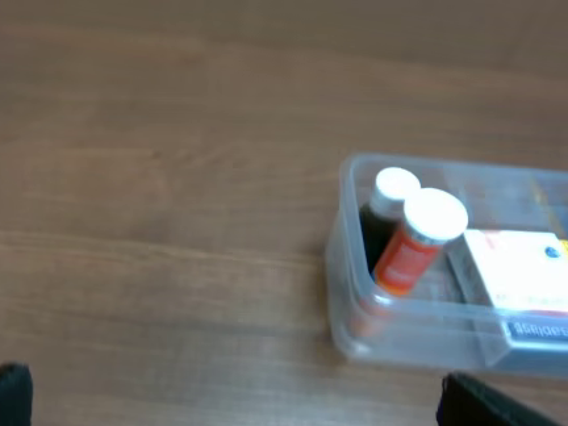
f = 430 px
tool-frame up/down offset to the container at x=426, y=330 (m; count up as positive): -0.102
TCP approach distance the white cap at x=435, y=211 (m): 0.145
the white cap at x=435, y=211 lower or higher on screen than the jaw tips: higher
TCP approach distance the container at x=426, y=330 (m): 0.149
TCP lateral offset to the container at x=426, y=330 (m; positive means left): -0.124
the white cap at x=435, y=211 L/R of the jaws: right
